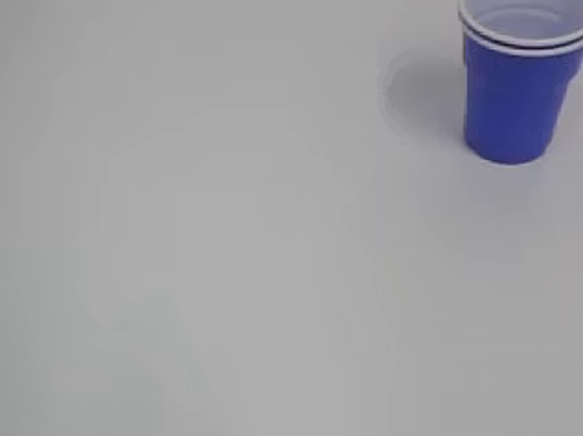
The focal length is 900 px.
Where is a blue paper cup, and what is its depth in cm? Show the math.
Position in the image: (528, 17)
Opposite edges: (466, 65), (580, 65)
Size in pixels = 580 - 466 = 114 px
Real size: about 5.7 cm
Distance from the camera = focal length * real size / size in pixels = 900 * 5.7 / 114 = 45.0 cm
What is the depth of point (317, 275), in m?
0.467
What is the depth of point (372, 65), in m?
0.580
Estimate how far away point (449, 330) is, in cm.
44.1
